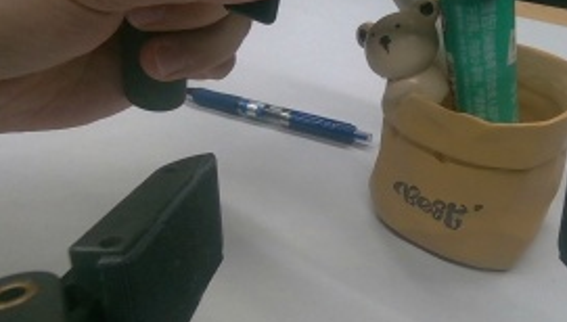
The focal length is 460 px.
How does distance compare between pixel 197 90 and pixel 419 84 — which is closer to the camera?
pixel 419 84

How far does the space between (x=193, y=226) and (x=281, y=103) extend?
0.801 feet

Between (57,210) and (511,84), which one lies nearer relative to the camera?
(511,84)

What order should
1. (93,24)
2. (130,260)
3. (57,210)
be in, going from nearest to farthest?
(130,260) < (93,24) < (57,210)

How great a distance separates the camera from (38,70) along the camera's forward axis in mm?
158

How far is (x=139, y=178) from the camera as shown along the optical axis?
0.273m

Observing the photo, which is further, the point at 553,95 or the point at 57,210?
the point at 57,210

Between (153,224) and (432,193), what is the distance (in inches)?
5.08

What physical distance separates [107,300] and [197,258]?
0.022 metres

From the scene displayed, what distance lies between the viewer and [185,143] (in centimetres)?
29.7

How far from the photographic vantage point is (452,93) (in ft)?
0.550

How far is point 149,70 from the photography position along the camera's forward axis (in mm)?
169

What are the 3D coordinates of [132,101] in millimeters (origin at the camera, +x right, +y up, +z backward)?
(-59, 24, -190)

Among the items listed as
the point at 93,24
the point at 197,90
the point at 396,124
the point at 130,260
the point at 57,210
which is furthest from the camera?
the point at 197,90

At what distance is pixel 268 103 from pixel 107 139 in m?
0.107

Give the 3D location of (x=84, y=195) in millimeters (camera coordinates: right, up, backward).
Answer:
(-108, -19, -267)

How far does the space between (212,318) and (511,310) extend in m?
0.121

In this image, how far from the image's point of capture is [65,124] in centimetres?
18.9

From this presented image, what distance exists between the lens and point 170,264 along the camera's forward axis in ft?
0.252

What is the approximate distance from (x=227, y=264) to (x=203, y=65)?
0.299 feet

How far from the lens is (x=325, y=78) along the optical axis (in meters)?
0.345

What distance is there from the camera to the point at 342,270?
201mm

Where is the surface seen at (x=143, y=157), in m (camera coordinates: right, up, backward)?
(-0.084, 0.002, -0.290)
